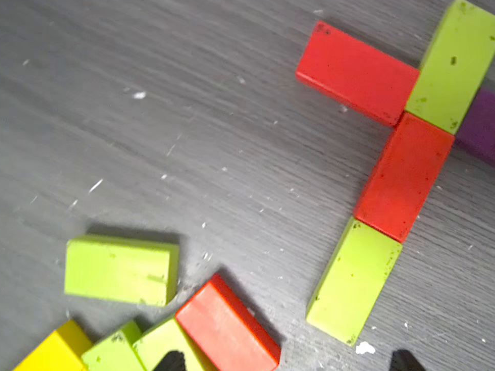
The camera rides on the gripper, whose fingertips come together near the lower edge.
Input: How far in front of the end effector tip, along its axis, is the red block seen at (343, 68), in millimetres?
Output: Around 121 millimetres.
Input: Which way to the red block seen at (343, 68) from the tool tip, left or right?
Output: Right.
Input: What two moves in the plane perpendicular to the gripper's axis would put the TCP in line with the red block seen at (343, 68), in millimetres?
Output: 25 millimetres right, then 53 millimetres up.
